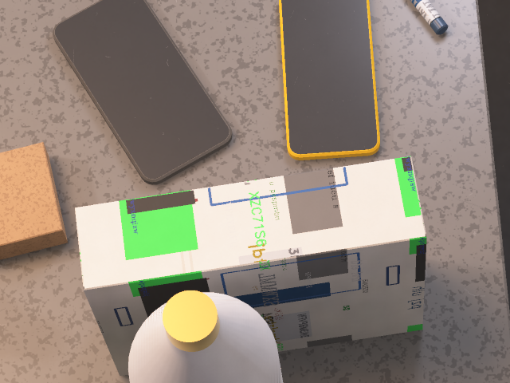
<question>From where this photo was taken, how far away is the phone at (143, 87), in feet? Leave out the unit.</question>
<answer>4.6</answer>
<question>What's the distance between the phone at (143, 87) and the box at (265, 254), in feet? Leave out the unit.</question>
<answer>0.9</answer>
<question>What's the depth of the box at (265, 254) in this frame, in feet? Leave out the unit.</question>
<answer>3.8</answer>
<question>please estimate depth for point (331, 12)
(Unit: feet) Leave out the unit.</question>
<answer>4.6</answer>
<question>what depth is point (42, 280) at
(Unit: feet) Leave out the unit.</question>
<answer>4.4</answer>
<question>distance camera point (400, 87)
(Unit: feet) Leave out the unit.</question>
<answer>4.6</answer>
